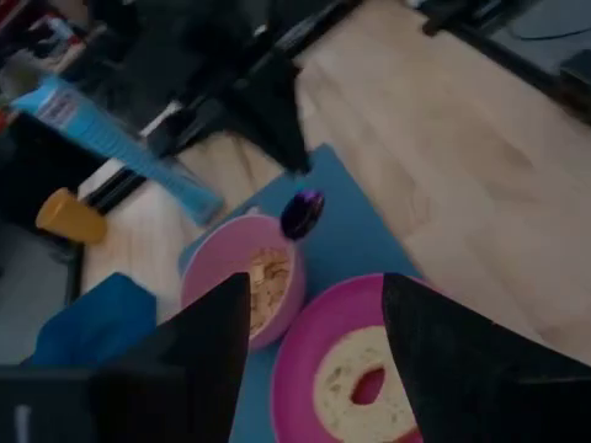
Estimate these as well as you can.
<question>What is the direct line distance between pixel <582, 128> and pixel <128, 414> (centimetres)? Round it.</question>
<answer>Around 45 cm.</answer>
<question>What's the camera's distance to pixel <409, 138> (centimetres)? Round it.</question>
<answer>Around 47 cm.</answer>
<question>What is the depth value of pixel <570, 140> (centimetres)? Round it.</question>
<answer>Around 37 cm.</answer>
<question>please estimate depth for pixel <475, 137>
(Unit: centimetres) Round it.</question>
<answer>Around 43 cm.</answer>
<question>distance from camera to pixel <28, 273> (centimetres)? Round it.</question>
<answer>Around 293 cm.</answer>
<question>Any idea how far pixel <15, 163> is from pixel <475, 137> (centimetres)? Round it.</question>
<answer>Around 317 cm.</answer>
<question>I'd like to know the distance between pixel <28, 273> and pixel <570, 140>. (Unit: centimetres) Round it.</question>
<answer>Around 345 cm.</answer>
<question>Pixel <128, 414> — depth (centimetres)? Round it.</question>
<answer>Around 4 cm.</answer>
